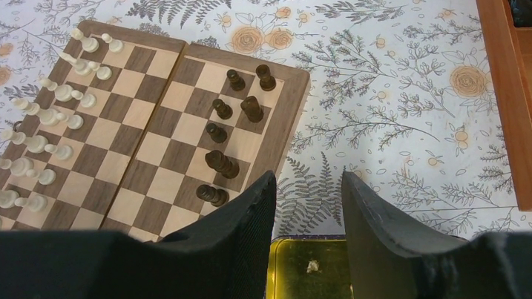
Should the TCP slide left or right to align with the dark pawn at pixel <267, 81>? Left
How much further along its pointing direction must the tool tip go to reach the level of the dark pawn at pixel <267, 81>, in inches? About 6.9in
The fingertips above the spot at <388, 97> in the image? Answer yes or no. No
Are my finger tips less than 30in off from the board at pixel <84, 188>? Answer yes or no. Yes
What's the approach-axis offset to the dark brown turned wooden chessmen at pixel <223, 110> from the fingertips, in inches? About 5.7in
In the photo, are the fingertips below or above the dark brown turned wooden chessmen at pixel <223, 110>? Below
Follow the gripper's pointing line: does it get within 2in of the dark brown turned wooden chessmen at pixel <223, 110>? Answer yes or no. No
